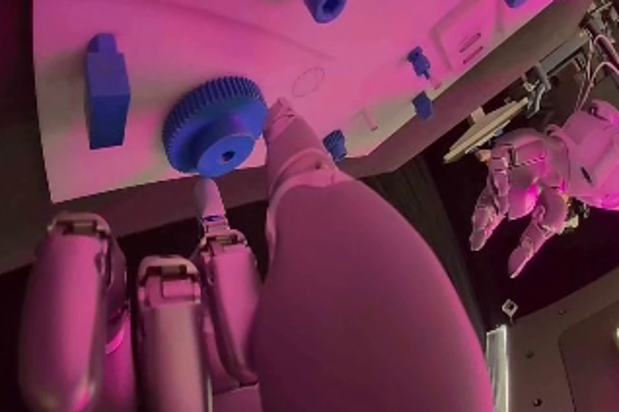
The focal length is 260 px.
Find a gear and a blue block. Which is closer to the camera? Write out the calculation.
Gear: pixel (215, 125), depth ≈ 11.9 cm
Blue block: pixel (108, 90), depth ≈ 6.0 cm
Comparison: 6.0 < 11.9
Answer: blue block
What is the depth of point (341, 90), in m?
0.181
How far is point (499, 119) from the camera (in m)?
1.103
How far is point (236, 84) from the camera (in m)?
0.116
